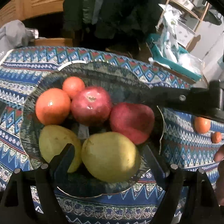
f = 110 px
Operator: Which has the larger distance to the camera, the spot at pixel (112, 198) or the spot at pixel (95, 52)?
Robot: the spot at pixel (95, 52)
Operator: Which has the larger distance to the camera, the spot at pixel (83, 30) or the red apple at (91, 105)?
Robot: the spot at pixel (83, 30)
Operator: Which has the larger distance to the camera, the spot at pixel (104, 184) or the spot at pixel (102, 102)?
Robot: the spot at pixel (102, 102)
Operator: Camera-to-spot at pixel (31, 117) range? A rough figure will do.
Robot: 15cm
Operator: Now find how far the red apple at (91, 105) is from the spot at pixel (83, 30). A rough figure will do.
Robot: 50cm
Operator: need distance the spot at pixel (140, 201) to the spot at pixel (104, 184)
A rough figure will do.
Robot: 9cm
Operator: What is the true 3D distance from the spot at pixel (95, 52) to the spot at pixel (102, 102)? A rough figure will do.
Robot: 18cm
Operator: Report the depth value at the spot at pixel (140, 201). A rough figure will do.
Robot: 13cm
